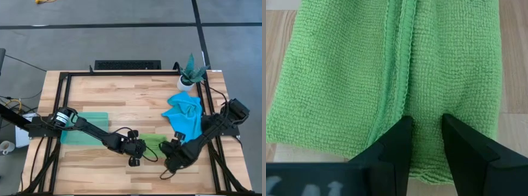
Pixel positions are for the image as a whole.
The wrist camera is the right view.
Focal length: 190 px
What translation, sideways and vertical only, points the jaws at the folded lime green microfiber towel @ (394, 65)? left by 0.7 in; up by 1.2 in
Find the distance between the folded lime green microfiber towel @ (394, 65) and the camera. around 4.3 in
